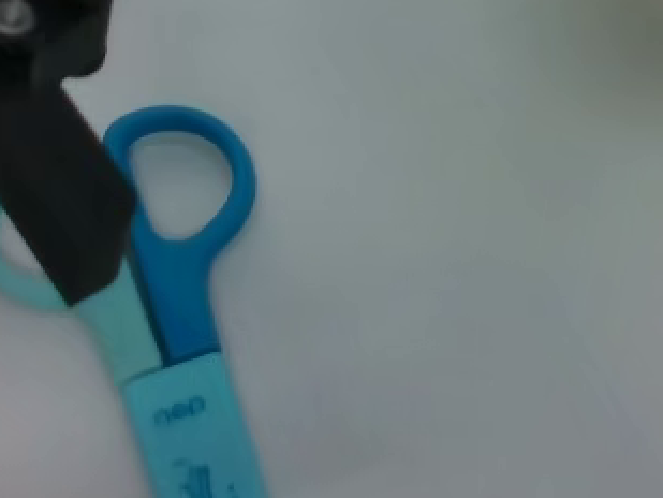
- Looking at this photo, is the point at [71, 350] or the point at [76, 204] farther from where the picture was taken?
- the point at [71, 350]
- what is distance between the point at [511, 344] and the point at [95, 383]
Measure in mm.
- around 74 mm
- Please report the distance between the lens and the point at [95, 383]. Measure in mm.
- around 234 mm
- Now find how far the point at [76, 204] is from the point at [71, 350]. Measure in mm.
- around 87 mm
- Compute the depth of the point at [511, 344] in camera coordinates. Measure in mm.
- around 237 mm
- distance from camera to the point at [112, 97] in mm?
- around 265 mm
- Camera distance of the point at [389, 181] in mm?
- around 255 mm
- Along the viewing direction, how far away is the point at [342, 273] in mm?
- around 245 mm
